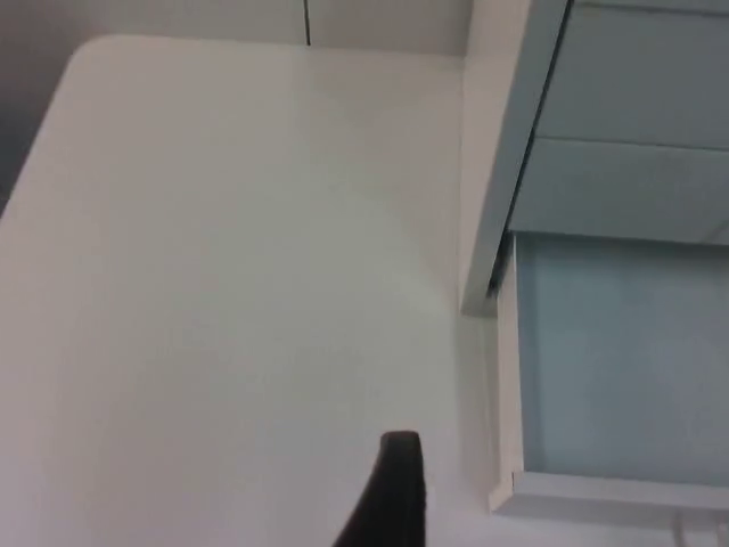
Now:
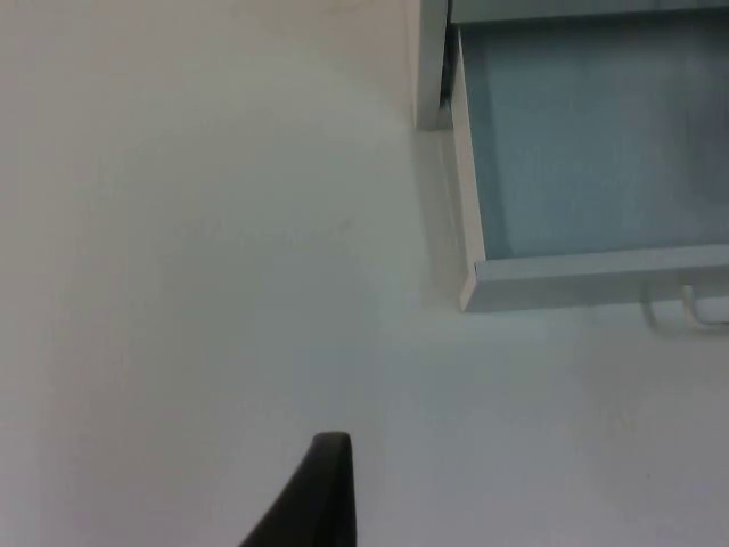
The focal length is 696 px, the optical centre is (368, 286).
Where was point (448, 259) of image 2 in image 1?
[479, 452]
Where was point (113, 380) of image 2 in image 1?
[122, 532]
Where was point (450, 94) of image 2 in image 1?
[497, 286]
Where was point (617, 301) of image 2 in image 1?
[650, 525]
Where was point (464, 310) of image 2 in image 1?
[492, 512]
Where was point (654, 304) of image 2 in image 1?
[686, 534]
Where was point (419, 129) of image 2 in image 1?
[463, 313]
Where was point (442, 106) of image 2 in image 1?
[489, 296]
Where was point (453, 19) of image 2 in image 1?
[511, 227]
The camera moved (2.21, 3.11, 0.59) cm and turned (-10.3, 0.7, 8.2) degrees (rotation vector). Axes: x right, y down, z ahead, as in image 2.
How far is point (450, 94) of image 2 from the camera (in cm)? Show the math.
Same point in image 1: (497, 286)
Lens distortion: small
Without the rotation = (497, 286) rotated by (10.3, -0.7, -8.2) degrees = (480, 142)
Shift in y = 142 - 94 = 48 px
Pixels from centre = 142 - 286 = -144 px
Depth = (focal length * move down - pixels from centre * move ahead) / shift = (696 * 3.11 - (-144) * 0.59) / 48 = (2164.56 - (-84.96)) / 48 = 2249.52 / 48 = 46.9 cm
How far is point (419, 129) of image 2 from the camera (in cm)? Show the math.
Same point in image 1: (463, 313)
Lens distortion: small
Without the rotation = (463, 313) rotated by (10.3, -0.7, -8.2) degrees = (449, 174)
Shift in y = 174 - 129 = 45 px
Pixels from centre = 174 - 286 = -112 px
Depth = (focal length * move down - pixels from centre * move ahead) / shift = (696 * 3.11 - (-112) * 0.59) / 45 = (2164.56 - (-66.08)) / 45 = 2230.64 / 45 = 49.6 cm
